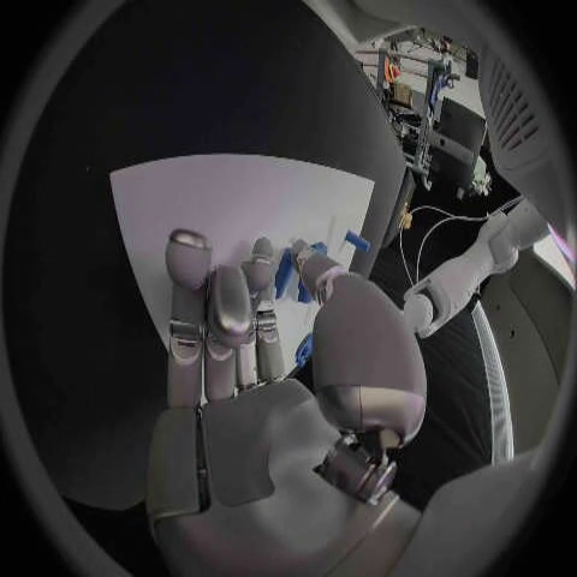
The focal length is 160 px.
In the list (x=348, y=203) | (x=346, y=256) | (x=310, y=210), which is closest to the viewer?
(x=310, y=210)

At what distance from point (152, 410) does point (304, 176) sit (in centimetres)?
26.1

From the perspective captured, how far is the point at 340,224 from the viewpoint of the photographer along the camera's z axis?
24.0 centimetres

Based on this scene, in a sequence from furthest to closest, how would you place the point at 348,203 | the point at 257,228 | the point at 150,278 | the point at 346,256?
the point at 346,256 → the point at 348,203 → the point at 257,228 → the point at 150,278

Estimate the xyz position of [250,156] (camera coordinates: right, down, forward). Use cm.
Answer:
(-2.4, -7.7, 10.3)

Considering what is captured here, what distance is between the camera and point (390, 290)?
1630 millimetres

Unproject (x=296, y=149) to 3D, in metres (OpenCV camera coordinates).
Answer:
(0.012, -0.101, 0.127)

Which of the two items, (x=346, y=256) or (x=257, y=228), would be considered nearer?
(x=257, y=228)

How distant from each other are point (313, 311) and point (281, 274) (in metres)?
0.17

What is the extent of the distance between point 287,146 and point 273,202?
0.04 metres

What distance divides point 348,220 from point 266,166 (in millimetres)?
189

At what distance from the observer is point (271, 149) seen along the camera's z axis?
0.11m

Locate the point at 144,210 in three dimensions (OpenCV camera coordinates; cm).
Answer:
(-7.9, -3.5, 6.9)

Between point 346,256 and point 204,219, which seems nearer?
point 204,219

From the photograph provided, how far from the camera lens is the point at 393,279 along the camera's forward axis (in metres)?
1.83

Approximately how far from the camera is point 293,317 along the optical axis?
0.870ft

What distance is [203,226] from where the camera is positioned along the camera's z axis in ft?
0.33

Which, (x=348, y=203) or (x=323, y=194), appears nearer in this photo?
(x=323, y=194)

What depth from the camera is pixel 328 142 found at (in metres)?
0.15

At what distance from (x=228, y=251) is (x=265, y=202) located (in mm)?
45

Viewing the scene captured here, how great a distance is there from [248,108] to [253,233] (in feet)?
0.26

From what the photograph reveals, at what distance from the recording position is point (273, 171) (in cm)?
12.2

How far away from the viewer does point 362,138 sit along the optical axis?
0.19 meters
